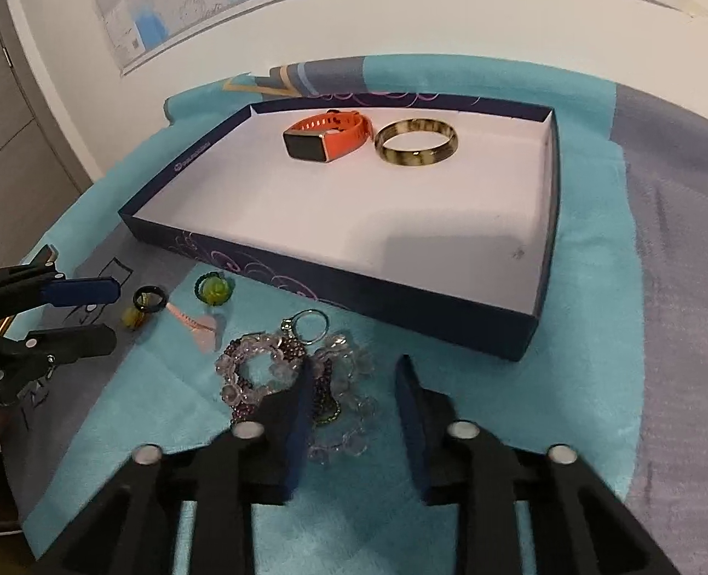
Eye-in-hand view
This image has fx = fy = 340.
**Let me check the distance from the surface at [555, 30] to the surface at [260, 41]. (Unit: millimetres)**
Approximately 355 millimetres.

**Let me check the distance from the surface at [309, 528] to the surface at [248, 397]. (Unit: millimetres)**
Approximately 61 millimetres.

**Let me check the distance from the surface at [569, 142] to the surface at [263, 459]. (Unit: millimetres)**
Approximately 274 millimetres.

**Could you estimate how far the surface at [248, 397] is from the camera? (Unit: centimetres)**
13.4 centimetres.

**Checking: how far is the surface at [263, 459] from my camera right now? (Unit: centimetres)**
Its depth is about 7.0 centimetres.

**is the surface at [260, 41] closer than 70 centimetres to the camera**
yes

